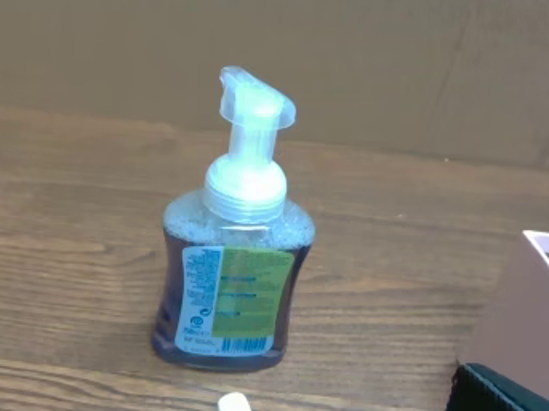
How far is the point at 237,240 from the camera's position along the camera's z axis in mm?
263

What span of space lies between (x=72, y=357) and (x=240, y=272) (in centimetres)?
12.0

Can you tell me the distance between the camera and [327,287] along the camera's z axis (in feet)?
1.320

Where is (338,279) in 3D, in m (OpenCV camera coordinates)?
(0.047, 0.057, 0.413)

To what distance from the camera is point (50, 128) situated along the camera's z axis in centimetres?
54.8

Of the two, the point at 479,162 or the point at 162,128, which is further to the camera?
the point at 479,162

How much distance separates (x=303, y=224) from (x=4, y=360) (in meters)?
0.190

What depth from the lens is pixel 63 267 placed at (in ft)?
1.189

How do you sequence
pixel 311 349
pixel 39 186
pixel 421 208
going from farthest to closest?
pixel 421 208 > pixel 39 186 > pixel 311 349

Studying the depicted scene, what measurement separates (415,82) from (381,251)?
0.236 metres

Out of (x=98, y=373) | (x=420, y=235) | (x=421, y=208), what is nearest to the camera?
(x=98, y=373)

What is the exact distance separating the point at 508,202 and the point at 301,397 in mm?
368

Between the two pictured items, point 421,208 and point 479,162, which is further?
point 479,162

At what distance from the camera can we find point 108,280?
36.0 centimetres

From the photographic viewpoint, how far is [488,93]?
614 millimetres

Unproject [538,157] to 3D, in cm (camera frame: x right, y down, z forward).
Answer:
(30.8, -5.7, 66.2)

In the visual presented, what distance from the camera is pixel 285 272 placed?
0.280m

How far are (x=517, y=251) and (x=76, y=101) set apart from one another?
47.9 cm

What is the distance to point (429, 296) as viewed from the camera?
417mm

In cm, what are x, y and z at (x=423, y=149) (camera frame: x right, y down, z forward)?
(17.3, -6.7, 64.6)

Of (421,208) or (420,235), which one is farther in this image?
(421,208)

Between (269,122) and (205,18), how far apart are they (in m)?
0.348

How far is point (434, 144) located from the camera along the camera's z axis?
64.4cm
